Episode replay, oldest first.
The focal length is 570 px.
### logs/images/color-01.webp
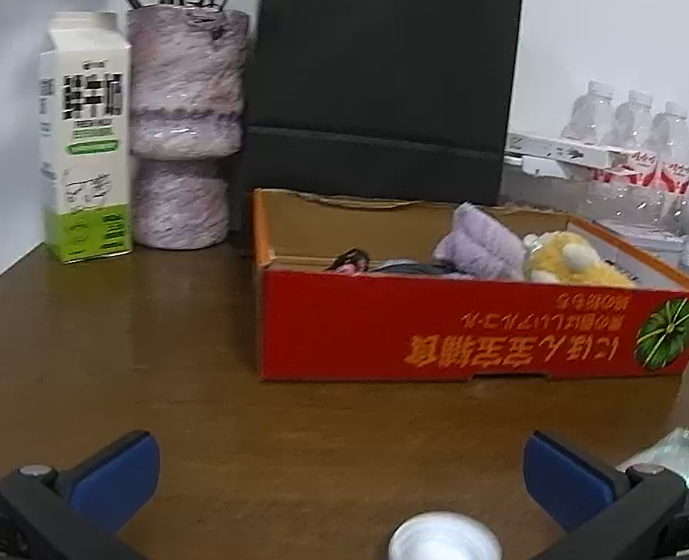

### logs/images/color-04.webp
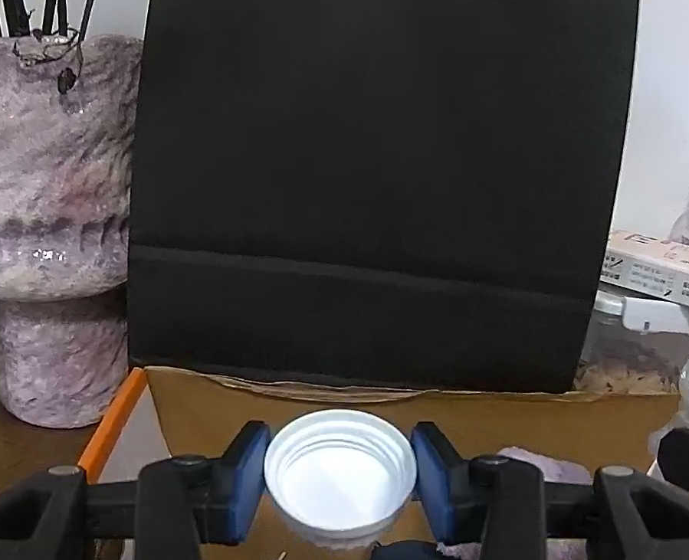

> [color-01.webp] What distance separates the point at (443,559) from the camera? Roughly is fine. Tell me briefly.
Approximately 19 cm.
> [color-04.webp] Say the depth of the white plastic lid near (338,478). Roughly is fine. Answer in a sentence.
The camera is 13 cm from the white plastic lid near (338,478).
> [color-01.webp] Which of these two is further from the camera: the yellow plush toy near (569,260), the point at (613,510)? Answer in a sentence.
The yellow plush toy near (569,260) is deeper.
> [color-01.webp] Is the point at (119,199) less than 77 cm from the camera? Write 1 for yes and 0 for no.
1
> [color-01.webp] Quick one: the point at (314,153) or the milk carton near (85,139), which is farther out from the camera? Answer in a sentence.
It would be the point at (314,153).
